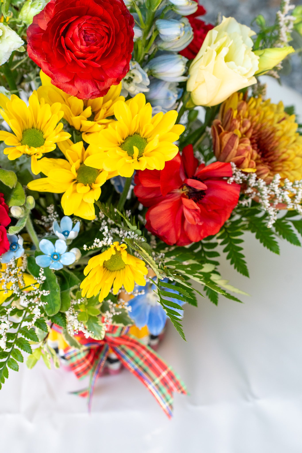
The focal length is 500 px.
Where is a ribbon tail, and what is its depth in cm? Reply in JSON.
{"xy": [96, 373], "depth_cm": 41.5}
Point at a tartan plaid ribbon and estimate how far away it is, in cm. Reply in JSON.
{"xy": [130, 360], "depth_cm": 41.6}
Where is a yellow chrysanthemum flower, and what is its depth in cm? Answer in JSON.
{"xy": [137, 138], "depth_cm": 27.7}
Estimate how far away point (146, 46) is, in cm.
30.5
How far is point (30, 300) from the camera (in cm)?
29.4
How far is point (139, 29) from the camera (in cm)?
28.7
